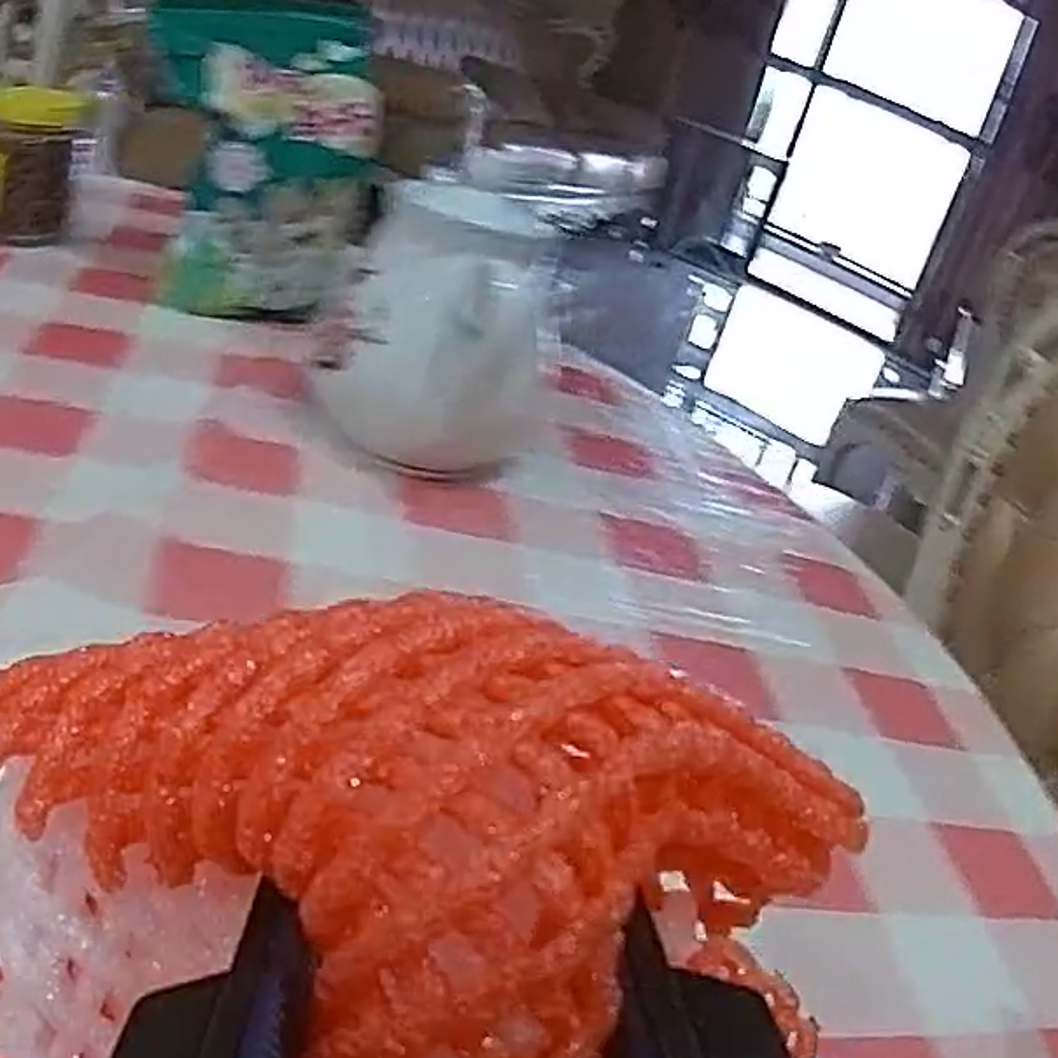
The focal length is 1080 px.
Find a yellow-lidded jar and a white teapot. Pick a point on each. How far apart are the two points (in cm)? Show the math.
Yellow-lidded jar: at (30, 126), depth ≈ 66.1 cm
White teapot: at (430, 349), depth ≈ 51.0 cm
Offset across the image ≈ 36.2 cm
Depth offset = 66.1 - 51.0 = 15.1 cm
Straight-line distance = √(offset across the image² + depth offset²) = √(36.2² + 15.1²) = 39.2 cm
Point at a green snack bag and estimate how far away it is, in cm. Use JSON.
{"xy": [282, 88], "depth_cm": 62.4}
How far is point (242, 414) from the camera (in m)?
0.573
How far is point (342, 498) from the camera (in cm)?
52.8
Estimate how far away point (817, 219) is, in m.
5.164
